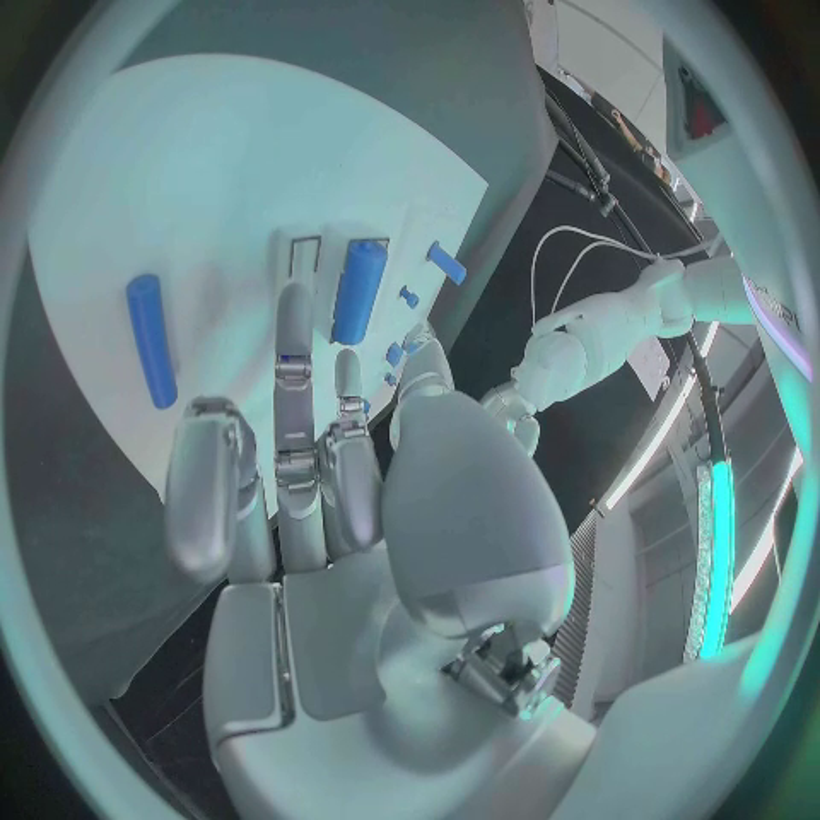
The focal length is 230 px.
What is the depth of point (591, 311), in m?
0.286
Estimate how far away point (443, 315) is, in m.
0.453
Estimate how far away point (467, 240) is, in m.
0.305
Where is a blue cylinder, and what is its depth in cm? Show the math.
Location: (356, 291)
Edge pixels: (339, 285), (376, 294)
Size in the image = √((376 − 339)² + (294 − 285)²) = 38 px
Physical size ≈ 2.4 cm
Depth = focal length × physical size ÷ size in the image = 230 × 2.4 ÷ 38 = 14.5 cm
